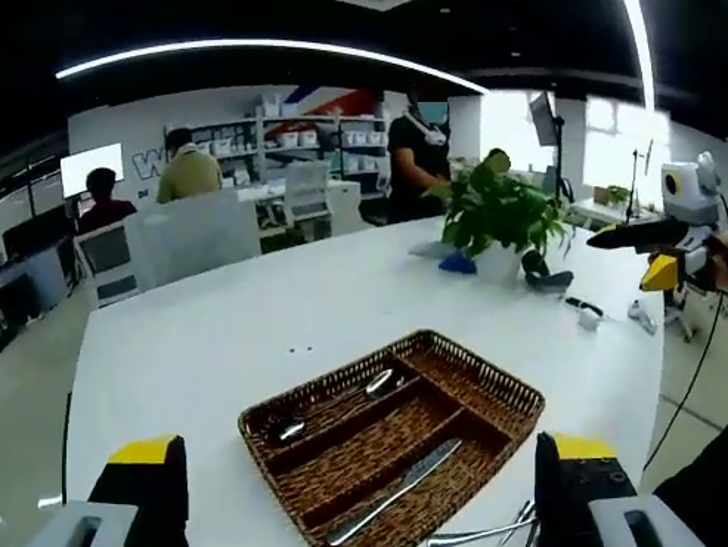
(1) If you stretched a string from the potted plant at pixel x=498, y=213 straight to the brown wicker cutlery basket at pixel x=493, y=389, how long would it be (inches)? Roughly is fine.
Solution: 17 in
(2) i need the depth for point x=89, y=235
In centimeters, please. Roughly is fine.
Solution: 134 cm
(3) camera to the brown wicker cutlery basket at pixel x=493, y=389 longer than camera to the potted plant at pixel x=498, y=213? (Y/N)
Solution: N
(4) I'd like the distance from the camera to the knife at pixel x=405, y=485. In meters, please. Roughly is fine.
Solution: 0.30 m
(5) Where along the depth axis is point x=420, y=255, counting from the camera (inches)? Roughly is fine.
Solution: 41 in
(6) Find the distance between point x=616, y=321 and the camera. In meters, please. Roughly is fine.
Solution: 0.62 m
